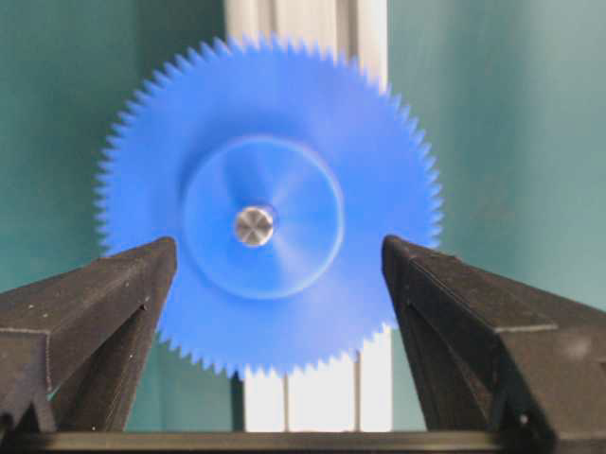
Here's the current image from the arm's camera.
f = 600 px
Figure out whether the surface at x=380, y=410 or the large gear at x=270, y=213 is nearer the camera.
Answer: Of the surface at x=380, y=410 and the large gear at x=270, y=213, the one nearer the lens is the large gear at x=270, y=213.
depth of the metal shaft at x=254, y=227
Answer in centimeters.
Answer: In camera coordinates, the metal shaft at x=254, y=227 has a depth of 17.4 centimeters.
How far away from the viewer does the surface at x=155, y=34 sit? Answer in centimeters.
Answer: Measured from the camera, the surface at x=155, y=34 is 23.0 centimeters away.
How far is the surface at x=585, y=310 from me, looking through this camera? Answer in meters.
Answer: The camera is separated from the surface at x=585, y=310 by 0.101 meters.
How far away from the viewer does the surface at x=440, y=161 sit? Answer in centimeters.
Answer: The surface at x=440, y=161 is at a depth of 23.5 centimeters.
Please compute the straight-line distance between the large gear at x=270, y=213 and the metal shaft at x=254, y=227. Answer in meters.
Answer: A straight line from the large gear at x=270, y=213 to the metal shaft at x=254, y=227 would be 0.006 meters long.
